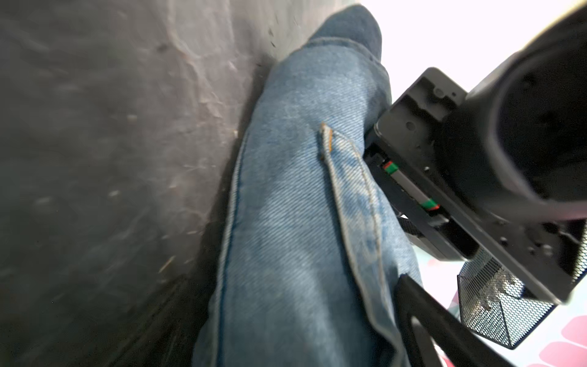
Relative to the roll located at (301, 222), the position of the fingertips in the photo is lower.
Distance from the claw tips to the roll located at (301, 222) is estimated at 42mm.
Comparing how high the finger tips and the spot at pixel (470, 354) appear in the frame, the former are higher.
